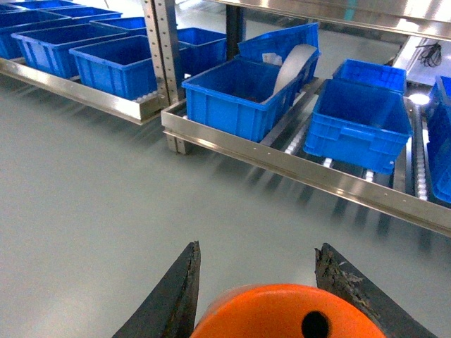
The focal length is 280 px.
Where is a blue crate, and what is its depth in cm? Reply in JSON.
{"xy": [361, 127], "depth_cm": 92.2}
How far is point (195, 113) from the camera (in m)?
1.129
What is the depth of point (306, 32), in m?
1.413
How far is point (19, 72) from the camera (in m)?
1.558
